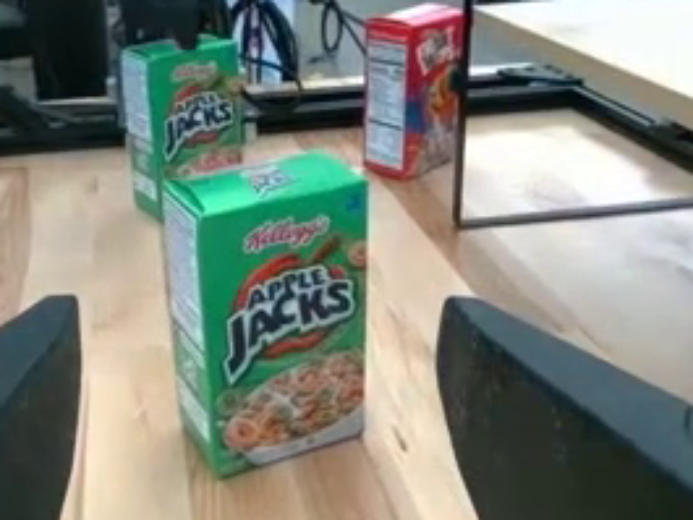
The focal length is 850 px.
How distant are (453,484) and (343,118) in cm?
51.0

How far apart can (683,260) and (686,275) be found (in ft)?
0.069

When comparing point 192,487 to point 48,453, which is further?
point 192,487

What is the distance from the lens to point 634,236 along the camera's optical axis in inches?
23.11

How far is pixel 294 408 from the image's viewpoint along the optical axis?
1.193 feet

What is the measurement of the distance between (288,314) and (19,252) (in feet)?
0.880

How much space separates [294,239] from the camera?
1.072 feet

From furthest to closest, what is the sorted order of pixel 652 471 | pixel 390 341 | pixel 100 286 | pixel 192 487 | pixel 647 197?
pixel 647 197 → pixel 100 286 → pixel 390 341 → pixel 192 487 → pixel 652 471

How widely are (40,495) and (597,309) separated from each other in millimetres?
445

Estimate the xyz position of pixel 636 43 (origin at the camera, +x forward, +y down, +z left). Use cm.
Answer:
(42.0, -10.2, -13.3)

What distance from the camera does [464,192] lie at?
2.131ft

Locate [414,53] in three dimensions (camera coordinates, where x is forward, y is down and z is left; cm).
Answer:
(63.0, -15.1, -4.7)

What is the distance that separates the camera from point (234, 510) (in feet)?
1.101

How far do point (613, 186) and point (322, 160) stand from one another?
1.258 ft

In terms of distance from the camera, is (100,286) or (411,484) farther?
(100,286)

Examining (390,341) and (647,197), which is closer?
(390,341)

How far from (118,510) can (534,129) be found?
56.7cm

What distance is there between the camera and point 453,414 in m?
0.106

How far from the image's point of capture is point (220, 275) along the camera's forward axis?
1.034 feet

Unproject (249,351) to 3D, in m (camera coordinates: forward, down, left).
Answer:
(0.337, 0.036, 0.039)

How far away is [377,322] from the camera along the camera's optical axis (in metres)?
0.469

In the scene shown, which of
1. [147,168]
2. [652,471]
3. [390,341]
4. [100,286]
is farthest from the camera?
[147,168]

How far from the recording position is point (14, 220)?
0.570 meters
